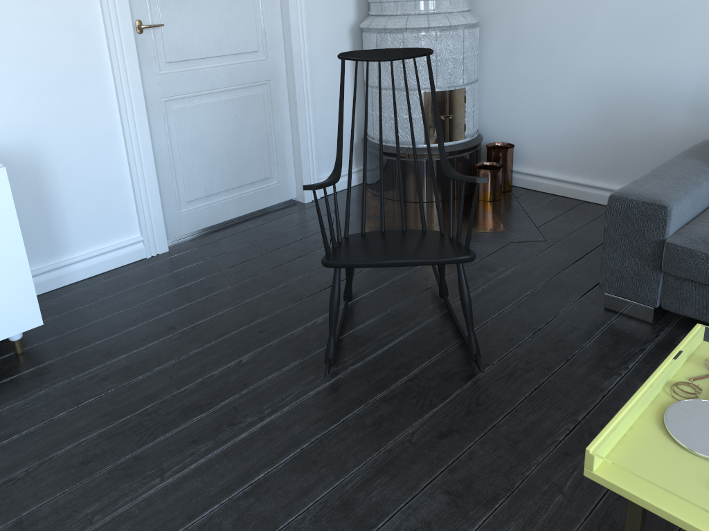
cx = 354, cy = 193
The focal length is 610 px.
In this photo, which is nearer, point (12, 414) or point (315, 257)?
point (12, 414)

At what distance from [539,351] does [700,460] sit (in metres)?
9.37

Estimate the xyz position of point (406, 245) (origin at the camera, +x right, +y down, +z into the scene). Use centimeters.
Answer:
(18, 19, 218)

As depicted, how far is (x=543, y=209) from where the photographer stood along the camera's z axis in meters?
3.48

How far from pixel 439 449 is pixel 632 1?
2.50 m

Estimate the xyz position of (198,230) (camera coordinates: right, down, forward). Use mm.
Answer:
(-878, 212, 3430)

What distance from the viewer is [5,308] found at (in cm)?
216

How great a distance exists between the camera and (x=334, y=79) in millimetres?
3779

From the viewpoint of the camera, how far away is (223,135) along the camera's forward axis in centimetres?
336

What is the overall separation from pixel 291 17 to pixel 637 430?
31.1 feet

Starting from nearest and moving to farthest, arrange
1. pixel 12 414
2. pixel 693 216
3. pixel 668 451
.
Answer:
pixel 12 414 → pixel 693 216 → pixel 668 451

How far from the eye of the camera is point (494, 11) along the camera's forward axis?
3694 millimetres

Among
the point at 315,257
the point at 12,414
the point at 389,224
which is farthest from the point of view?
the point at 389,224

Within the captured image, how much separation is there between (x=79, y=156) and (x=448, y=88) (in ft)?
6.52

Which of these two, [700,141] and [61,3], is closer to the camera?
[61,3]

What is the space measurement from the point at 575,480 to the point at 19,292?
1.91 meters

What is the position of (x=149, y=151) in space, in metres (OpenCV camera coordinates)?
(-1.00, -0.21, 2.99)

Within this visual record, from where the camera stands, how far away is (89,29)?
2.71 m

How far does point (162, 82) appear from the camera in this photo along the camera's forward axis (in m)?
3.05

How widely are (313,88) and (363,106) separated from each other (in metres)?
0.45

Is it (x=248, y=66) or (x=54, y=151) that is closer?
(x=54, y=151)

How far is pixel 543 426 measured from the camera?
5.85 ft

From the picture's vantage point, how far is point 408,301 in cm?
254
